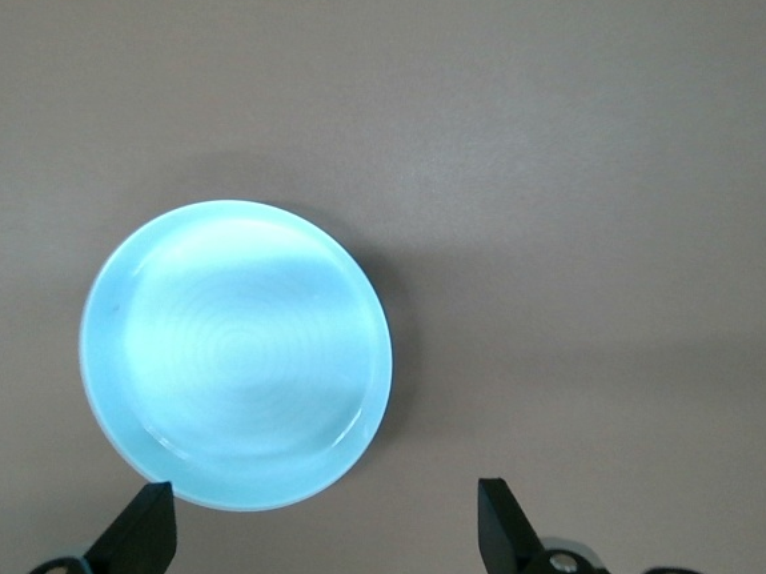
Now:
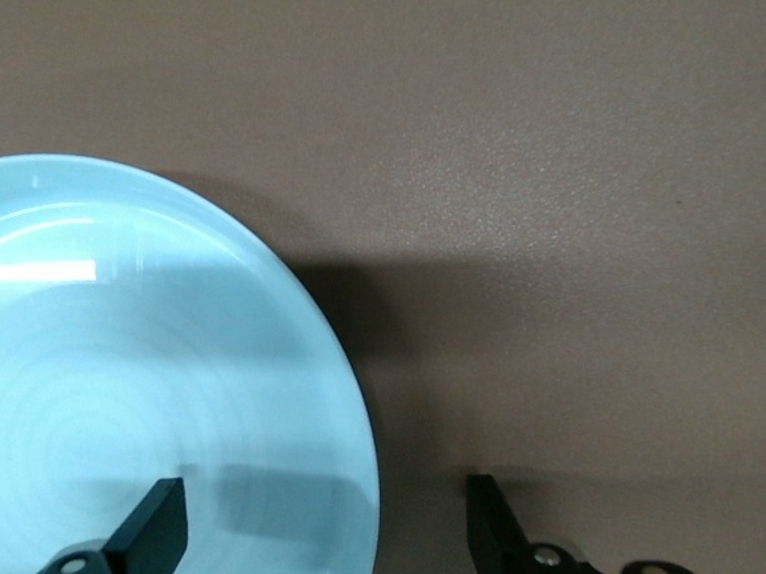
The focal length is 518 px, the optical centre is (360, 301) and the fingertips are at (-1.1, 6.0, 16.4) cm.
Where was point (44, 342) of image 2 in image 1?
[213, 293]
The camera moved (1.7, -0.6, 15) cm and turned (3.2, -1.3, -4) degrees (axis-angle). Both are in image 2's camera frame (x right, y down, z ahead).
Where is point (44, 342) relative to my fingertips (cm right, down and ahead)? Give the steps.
Same point in image 1: (213, 293)
Lens distortion: small
With the camera's turn undone = (213, 293) rotated by (-3.2, 1.3, 4) degrees = (225, 312)
Disparity in x = 225 - 44 = 181 px
Pixels from centre = 225 - 360 = -135 px
Depth = (focal length * move right - pixels from centre * move ahead) / disparity = (518 * 1.7 - (-135) * 15) / 181 = (880.6 - (-2025)) / 181 = 2905.6 / 181 = 16.1 cm
Right of the camera = (x - centre x) * depth / focal length = (44 - 360) * 16.1 / 518 = -9.8 cm
Down from the camera = (y - centre y) * depth / focal length = (342 - 301) * 16.1 / 518 = 1.3 cm
Offset = (right, down, depth) - fingertips = (-9.8, 1.3, 16.1) - (-1.1, 6.0, 16.4) = (-8.7, -4.7, -0.3) cm
If I closed now, would that point be between the fingertips? no
